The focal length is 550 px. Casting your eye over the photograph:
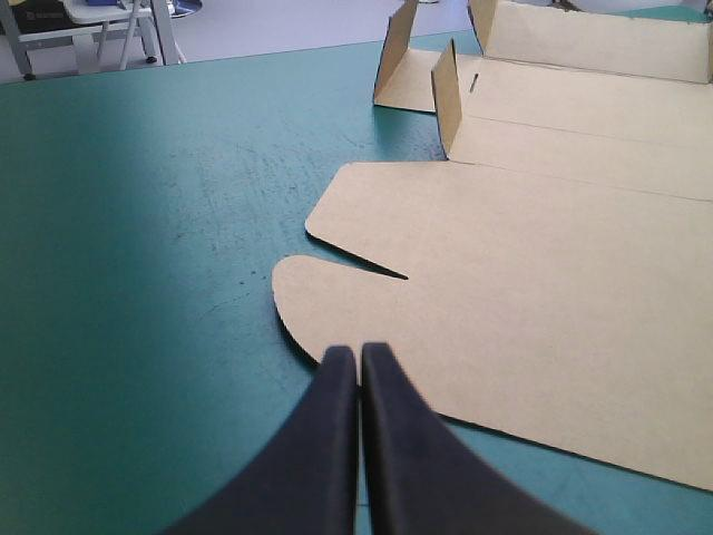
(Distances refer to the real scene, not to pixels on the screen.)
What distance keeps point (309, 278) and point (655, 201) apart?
0.314 meters

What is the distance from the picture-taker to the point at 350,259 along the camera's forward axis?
424 millimetres

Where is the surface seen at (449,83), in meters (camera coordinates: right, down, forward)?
(0.097, -0.158, 0.554)

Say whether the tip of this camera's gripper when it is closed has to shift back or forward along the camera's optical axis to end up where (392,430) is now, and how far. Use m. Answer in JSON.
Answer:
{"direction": "back", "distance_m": 0.038}

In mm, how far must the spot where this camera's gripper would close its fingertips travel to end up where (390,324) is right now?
254

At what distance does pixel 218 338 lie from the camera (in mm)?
362

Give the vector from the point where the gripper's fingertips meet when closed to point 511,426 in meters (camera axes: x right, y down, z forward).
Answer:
(0.089, 0.074, 0.193)

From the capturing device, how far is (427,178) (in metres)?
0.512

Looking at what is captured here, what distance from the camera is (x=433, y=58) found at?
736 millimetres

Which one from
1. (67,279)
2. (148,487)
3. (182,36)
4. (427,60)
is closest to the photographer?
(148,487)

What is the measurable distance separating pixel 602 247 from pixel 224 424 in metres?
0.311

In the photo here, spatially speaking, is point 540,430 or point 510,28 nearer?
point 540,430

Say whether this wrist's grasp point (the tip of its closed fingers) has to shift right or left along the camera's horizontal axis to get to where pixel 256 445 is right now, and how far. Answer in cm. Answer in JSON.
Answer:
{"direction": "left", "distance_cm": 5.4}

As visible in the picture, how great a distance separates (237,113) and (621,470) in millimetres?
493

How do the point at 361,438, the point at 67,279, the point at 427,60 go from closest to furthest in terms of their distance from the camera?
the point at 361,438 → the point at 67,279 → the point at 427,60

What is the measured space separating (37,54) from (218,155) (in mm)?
2719

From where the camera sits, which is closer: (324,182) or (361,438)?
(361,438)

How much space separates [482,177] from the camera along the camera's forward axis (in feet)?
1.688

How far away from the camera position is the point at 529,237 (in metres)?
0.445

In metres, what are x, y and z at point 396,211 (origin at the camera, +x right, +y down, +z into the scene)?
(0.037, -0.025, 0.471)

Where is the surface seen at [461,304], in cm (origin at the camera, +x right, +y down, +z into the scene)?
(7.7, 4.5, 38.7)

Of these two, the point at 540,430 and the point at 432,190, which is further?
the point at 432,190

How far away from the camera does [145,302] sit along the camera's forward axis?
386 millimetres

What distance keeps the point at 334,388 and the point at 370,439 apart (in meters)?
0.010

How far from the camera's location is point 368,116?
0.611 m

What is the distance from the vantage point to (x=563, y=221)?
462 millimetres

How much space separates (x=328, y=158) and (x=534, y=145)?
0.689 ft
